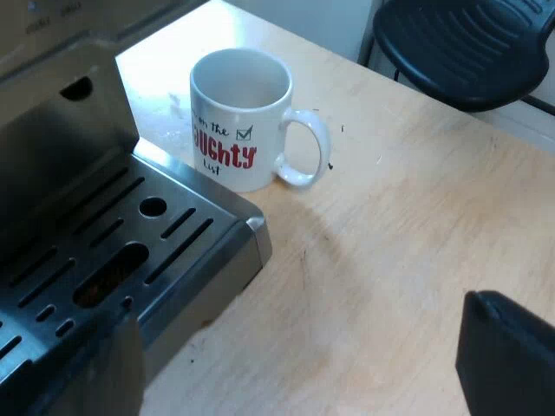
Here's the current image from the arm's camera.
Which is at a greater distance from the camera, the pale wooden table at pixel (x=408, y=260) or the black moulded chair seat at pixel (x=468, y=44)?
black moulded chair seat

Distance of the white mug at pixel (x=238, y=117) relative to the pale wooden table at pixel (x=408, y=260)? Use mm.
180

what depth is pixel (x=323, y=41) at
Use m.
1.43

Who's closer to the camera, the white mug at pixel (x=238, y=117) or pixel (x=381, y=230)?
white mug at pixel (x=238, y=117)

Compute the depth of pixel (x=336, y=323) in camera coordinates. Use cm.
39

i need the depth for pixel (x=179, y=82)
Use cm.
55

